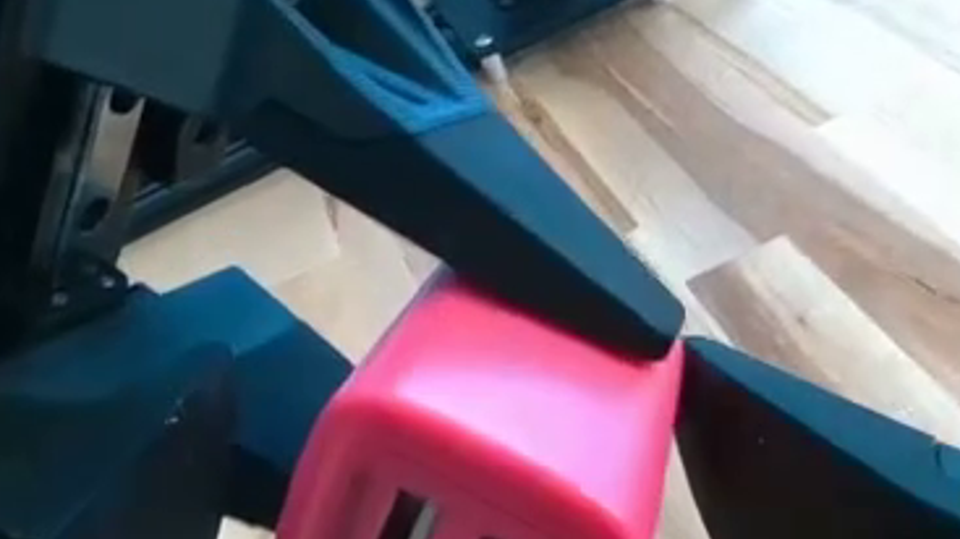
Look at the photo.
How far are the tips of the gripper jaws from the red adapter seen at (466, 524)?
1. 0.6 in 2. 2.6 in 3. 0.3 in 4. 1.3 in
4
